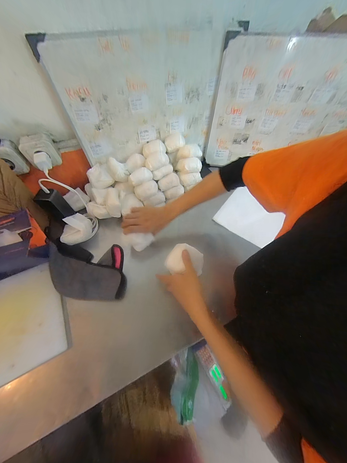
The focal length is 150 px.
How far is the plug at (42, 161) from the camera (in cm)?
45.4
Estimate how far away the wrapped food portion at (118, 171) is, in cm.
54.0
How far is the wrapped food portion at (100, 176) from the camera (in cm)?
54.7
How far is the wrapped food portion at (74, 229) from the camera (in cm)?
48.9
